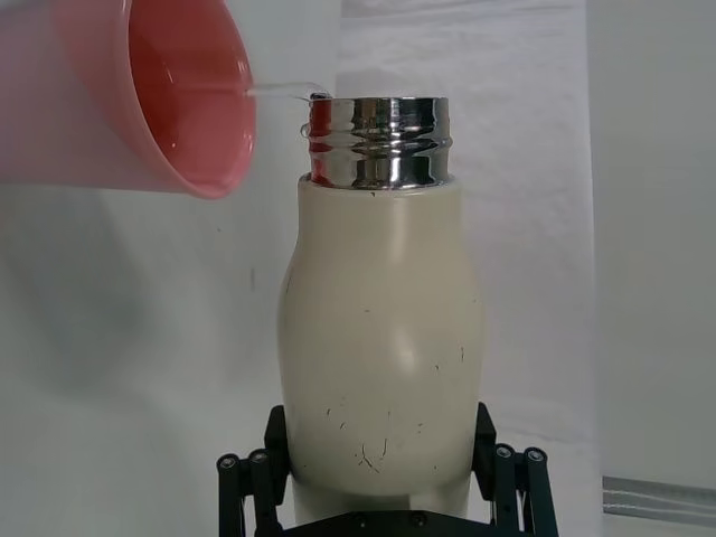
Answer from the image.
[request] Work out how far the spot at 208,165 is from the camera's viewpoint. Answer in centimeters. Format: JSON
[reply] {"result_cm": 15.8}
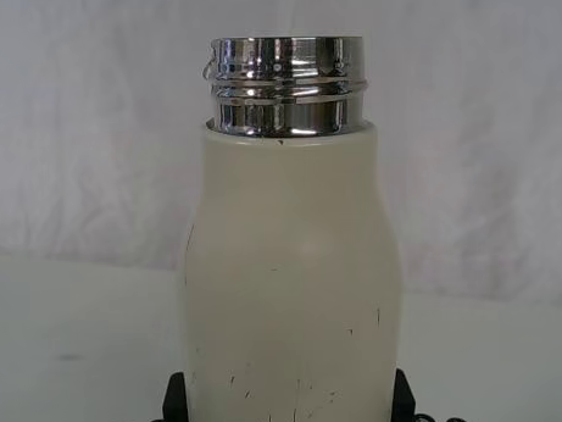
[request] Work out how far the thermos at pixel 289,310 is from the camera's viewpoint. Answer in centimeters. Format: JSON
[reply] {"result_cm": 12.1}
